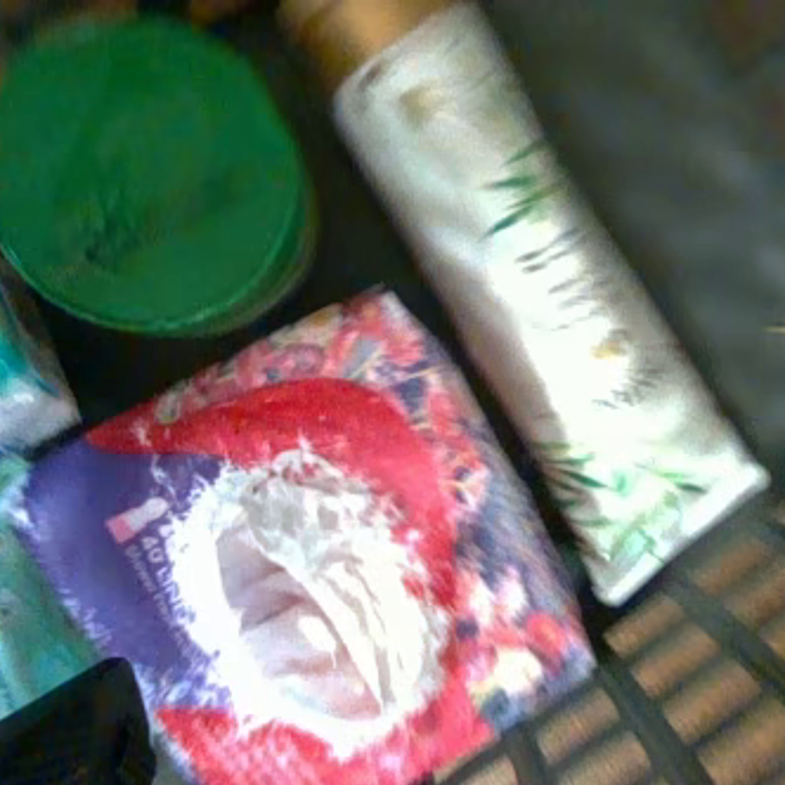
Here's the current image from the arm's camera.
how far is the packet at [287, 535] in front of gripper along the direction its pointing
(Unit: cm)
approximately 9.5 cm
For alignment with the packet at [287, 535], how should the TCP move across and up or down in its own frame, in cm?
left: 5.4 cm; down: 4.0 cm
